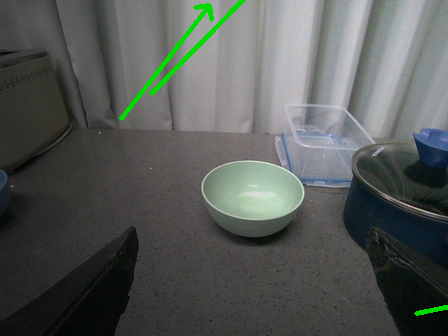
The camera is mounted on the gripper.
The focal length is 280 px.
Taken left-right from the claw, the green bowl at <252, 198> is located 0.03 m to the right.
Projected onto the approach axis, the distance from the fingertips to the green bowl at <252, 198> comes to 0.27 m.
